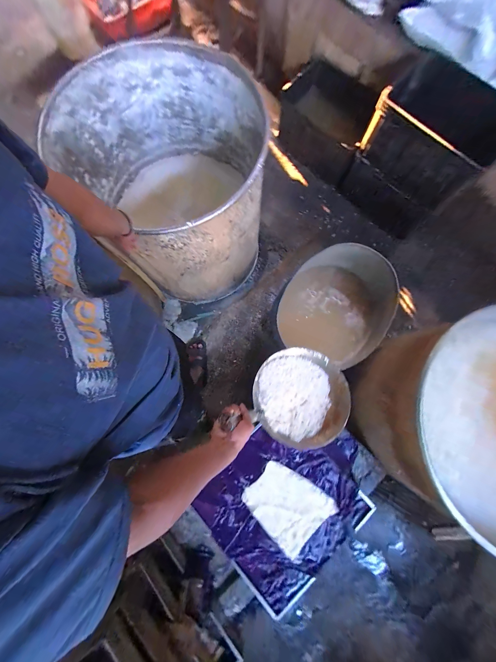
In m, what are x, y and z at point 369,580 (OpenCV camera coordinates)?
(0.661, 1.356, 1.268)

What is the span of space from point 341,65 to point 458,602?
3.142 metres

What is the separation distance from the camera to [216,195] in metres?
1.450

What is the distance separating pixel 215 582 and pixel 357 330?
1.280 meters

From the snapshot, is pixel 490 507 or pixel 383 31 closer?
pixel 490 507

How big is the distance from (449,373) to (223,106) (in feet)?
4.645

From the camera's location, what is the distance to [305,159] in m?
1.778

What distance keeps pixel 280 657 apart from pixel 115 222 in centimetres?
212.9

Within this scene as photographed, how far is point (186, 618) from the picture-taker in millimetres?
781

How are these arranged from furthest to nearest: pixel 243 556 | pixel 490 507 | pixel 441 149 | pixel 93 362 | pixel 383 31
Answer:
pixel 383 31 > pixel 441 149 > pixel 243 556 > pixel 490 507 > pixel 93 362

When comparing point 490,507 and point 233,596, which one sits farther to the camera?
point 233,596

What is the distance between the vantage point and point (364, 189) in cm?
157.2

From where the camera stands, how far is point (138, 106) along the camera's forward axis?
108.4 cm

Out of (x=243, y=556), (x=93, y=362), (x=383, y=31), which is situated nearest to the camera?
(x=93, y=362)

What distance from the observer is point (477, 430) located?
2.401ft

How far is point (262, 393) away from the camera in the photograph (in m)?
0.747

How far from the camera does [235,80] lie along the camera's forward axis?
3.030ft

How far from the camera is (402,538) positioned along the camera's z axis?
128.5 cm

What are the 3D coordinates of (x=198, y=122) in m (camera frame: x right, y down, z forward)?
(-0.249, -1.052, 1.176)

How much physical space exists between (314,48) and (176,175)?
1354 millimetres

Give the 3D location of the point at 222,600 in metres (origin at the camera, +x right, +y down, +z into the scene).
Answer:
(-0.098, 1.029, 0.892)

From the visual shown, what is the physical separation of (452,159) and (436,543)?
196.7cm

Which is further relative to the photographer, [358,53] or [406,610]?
[358,53]
